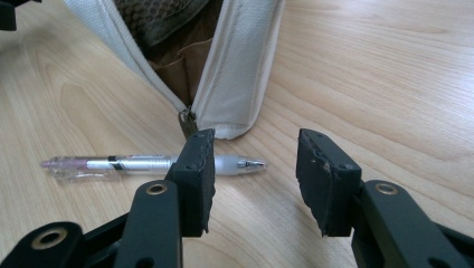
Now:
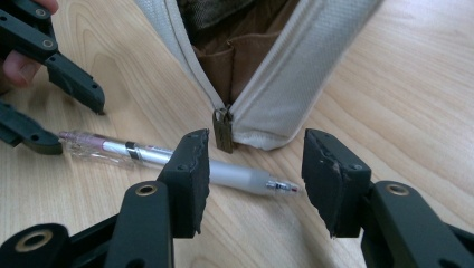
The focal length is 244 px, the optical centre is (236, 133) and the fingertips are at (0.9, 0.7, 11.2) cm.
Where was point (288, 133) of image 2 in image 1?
[245, 120]
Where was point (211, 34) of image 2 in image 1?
[164, 48]
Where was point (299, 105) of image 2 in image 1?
[244, 94]
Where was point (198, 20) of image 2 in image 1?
[149, 39]
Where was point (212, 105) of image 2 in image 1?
[176, 108]
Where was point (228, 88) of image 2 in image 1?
[187, 92]
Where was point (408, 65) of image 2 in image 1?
[340, 48]
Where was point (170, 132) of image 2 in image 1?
[145, 141]
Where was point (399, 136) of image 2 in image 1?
[339, 107]
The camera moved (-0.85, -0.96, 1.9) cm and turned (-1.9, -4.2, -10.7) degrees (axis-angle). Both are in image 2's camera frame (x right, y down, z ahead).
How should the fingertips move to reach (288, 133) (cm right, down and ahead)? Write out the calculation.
Same point in image 1: (245, 120)
Lens distortion: small
Corrected for the turn = (245, 120) rotated by (1.9, 4.2, 10.7) degrees = (266, 115)
Parallax in x = 266 − 288 = -22 px
Pixels from centre = 266 − 236 = 30 px
Depth = (focal length × move right − pixels from centre × move ahead) / parallax = (244 × (-0.85) − 30 × 1.9) / (-22) = (-207.4 − 57) / (-22) = -264.4 / (-22) = 12.0 cm
Right of the camera = (x − centre x) × depth / focal length = (288 − 236) × 12.0 / 244 = 2.6 cm
Down from the camera = (y − centre y) × depth / focal length = (133 − 133) × 12.0 / 244 = 0.0 cm
From the fingertips = (right, down, depth) − fingertips = (2.6, 0.0, 12.0) − (0.9, 0.7, 11.2) = (1.7, -0.7, 0.8) cm
Between the fingers? maybe
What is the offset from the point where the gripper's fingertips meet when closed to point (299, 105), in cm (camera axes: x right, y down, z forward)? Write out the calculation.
Same point in image 1: (244, 94)
Lens distortion: small
Corrected for the turn = (244, 94) rotated by (1.9, 4.2, 10.7) degrees = (270, 89)
Parallax in x = 270 − 299 = -29 px
Pixels from centre = 270 − 236 = 34 px
Depth = (focal length × move right − pixels from centre × move ahead) / parallax = (244 × (-0.85) − 34 × 1.9) / (-29) = (-207.4 − 64.6) / (-29) = -272 / (-29) = 9.4 cm
Right of the camera = (x − centre x) × depth / focal length = (299 − 236) × 9.4 / 244 = 2.4 cm
Down from the camera = (y − centre y) × depth / focal length = (105 − 133) × 9.4 / 244 = -1.1 cm
From the fingertips = (right, down, depth) − fingertips = (2.4, -1.1, 9.4) − (0.9, 0.7, 11.2) = (1.5, -1.8, -1.8) cm
Between the fingers? no
